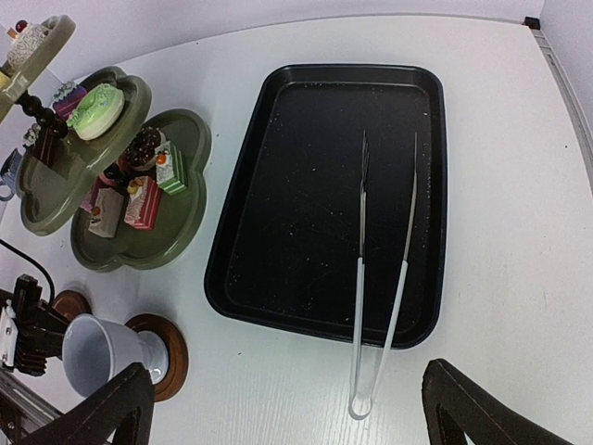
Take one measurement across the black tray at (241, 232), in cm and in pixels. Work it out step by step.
Actual size ~ 24.0 cm
Opposite edges: (229, 187), (446, 214)
Size in the image = sqrt((446 - 229)**2 + (214 - 187)**2) = 219 px
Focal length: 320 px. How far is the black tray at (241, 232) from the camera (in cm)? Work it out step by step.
Distance = focal length * actual size / size in the image = 320 * 24.0 / 219 = 35.1 cm
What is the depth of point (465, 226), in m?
0.305
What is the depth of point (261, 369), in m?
0.307
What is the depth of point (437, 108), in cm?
34.4
